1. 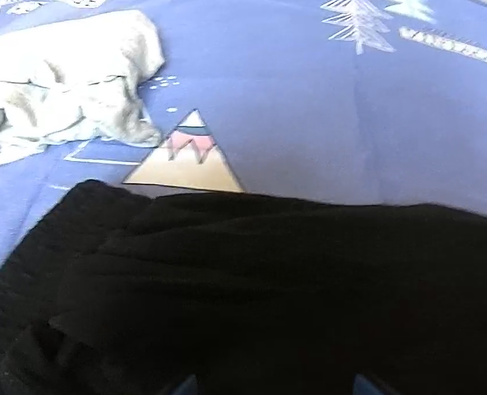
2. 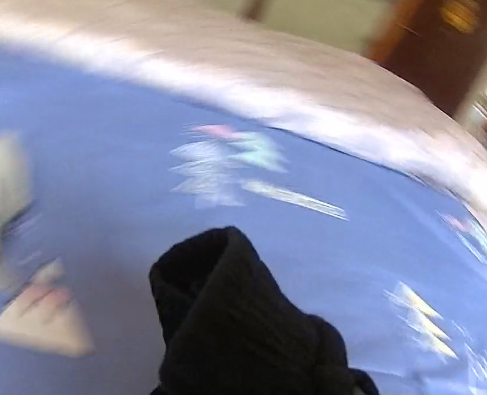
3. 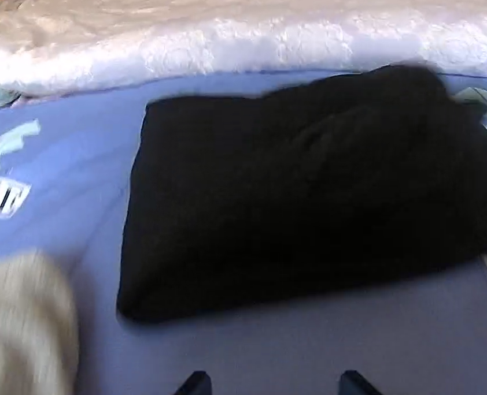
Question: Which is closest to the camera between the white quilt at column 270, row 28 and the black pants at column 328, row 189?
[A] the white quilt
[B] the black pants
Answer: [B] the black pants

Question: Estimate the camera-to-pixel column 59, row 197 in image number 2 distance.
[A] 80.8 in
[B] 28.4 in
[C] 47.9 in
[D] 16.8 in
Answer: [D] 16.8 in

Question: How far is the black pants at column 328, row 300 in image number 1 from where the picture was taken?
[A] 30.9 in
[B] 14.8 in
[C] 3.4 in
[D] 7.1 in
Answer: [D] 7.1 in

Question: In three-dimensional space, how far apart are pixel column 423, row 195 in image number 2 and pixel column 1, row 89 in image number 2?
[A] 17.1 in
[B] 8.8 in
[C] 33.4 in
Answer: [C] 33.4 in

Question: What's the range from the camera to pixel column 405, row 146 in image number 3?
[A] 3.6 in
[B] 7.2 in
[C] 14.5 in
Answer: [B] 7.2 in

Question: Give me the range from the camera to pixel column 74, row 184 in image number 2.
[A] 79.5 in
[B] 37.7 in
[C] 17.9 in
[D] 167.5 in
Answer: [C] 17.9 in

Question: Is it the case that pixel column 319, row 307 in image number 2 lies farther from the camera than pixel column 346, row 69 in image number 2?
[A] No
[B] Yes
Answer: [A] No

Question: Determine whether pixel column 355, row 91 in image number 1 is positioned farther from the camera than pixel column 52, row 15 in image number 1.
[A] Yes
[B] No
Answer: [B] No

